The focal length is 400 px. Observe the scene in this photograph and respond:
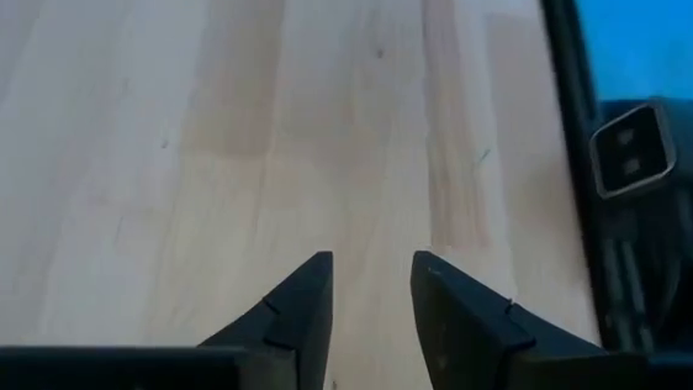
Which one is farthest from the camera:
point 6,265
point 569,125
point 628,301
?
point 569,125

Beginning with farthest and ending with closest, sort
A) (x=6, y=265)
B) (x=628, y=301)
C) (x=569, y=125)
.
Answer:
(x=569, y=125), (x=628, y=301), (x=6, y=265)

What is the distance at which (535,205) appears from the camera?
243mm

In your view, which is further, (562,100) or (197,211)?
(562,100)

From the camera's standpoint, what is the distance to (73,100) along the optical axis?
0.215 meters

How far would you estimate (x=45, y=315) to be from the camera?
0.173m

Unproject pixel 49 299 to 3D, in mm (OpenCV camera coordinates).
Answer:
(-135, 47, 176)

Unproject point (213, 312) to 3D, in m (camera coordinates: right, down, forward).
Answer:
(-0.063, 0.056, 0.187)

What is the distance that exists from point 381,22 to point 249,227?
169mm

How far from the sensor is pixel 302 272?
0.090m

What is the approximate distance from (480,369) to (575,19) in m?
0.328

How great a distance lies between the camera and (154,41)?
238 millimetres

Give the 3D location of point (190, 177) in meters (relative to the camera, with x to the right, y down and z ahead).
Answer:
(-0.083, -0.009, 0.210)

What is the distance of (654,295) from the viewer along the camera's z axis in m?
0.223

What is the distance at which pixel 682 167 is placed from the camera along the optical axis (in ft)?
0.662

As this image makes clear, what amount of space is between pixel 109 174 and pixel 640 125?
11.22 inches

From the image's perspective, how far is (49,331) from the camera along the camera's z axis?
171mm

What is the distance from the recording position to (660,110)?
212mm

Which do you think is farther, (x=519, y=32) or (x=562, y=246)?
(x=519, y=32)

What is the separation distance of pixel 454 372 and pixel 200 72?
0.723ft

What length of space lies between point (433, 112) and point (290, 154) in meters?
0.096

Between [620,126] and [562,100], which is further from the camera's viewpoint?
[562,100]

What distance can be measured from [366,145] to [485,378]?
184mm
